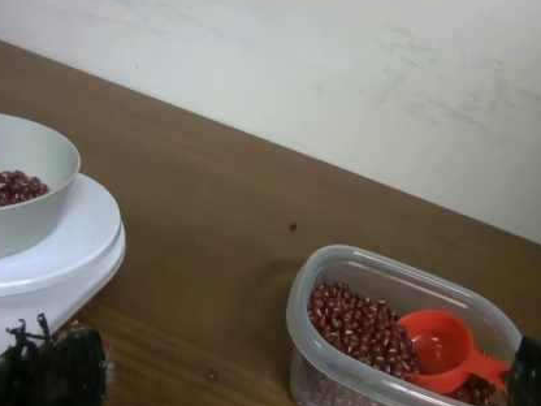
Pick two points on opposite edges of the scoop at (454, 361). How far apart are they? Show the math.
Real span ≈ 5.2 cm
Opposite edges: (453, 316), (455, 390)
Apparent span = sqrt((455 - 453)^2 + (390 - 316)^2) = 74 px
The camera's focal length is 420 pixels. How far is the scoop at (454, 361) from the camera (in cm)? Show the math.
Distance = focal length * real span / apparent span = 420 * 5.2 / 74 = 29.5 cm
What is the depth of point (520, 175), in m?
0.587
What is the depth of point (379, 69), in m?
0.563
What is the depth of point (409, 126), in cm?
58.8
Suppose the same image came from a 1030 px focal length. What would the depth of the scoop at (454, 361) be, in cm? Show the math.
Distance = focal length * real span / apparent span = 1030 * 5.2 / 74 = 72.4 cm
